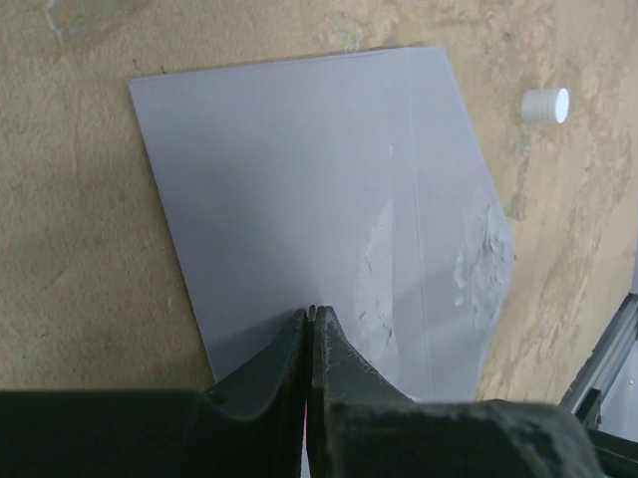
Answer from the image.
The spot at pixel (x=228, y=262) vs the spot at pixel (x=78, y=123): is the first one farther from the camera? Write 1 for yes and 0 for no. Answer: 1
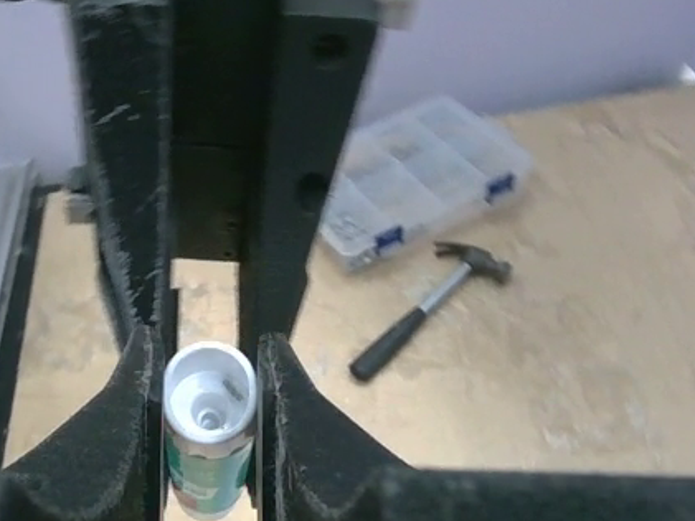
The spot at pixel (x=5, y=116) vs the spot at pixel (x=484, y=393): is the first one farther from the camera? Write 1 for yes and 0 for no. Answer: 1
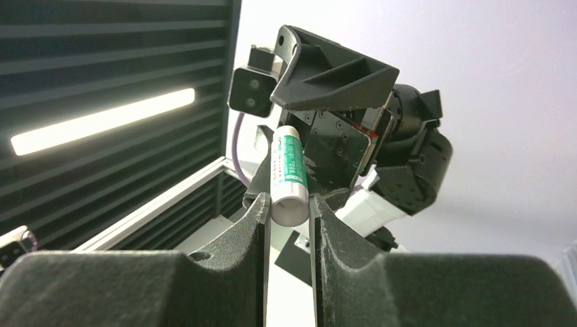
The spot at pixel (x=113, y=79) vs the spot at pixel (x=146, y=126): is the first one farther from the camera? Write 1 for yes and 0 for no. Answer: 0
